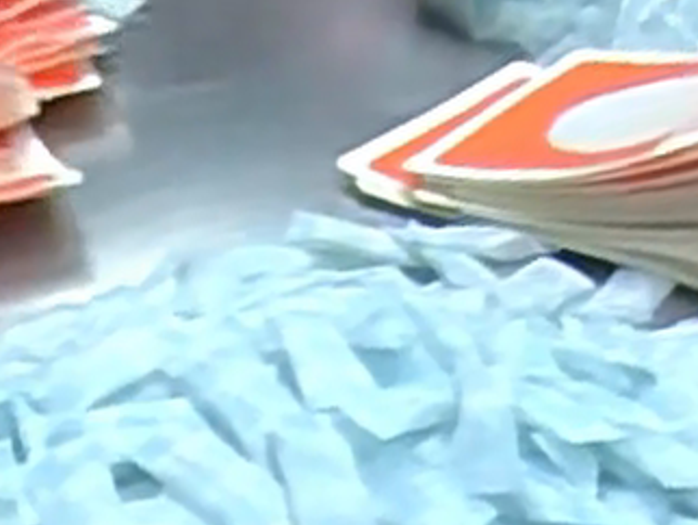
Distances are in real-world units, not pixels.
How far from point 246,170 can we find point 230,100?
13.0 cm

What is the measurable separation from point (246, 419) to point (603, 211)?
8.90 inches

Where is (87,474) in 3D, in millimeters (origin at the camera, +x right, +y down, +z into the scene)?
(-89, 72, 568)

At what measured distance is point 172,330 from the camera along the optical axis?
0.641m

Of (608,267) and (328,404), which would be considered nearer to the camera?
(328,404)

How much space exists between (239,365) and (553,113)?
0.293 m

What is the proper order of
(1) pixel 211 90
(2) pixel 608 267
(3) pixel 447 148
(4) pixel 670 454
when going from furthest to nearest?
(1) pixel 211 90
(3) pixel 447 148
(2) pixel 608 267
(4) pixel 670 454

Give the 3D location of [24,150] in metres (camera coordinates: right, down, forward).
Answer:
(-0.174, -0.060, 0.894)

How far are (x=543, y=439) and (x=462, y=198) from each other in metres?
0.226

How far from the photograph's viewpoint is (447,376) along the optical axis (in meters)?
0.610

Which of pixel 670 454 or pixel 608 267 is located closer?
pixel 670 454

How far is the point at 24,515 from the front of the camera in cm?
55.7

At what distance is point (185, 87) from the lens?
39.58 inches

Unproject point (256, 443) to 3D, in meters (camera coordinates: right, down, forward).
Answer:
(-0.032, 0.063, 0.581)

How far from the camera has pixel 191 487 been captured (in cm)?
56.5

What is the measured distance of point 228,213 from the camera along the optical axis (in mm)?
829

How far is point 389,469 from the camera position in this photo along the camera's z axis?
575 millimetres

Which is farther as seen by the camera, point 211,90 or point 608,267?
point 211,90

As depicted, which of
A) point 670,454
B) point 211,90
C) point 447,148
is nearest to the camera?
point 670,454

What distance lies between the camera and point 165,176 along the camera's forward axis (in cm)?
88.8

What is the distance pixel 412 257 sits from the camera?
74.6 centimetres

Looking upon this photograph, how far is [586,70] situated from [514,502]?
1.244ft

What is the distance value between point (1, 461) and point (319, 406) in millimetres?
113
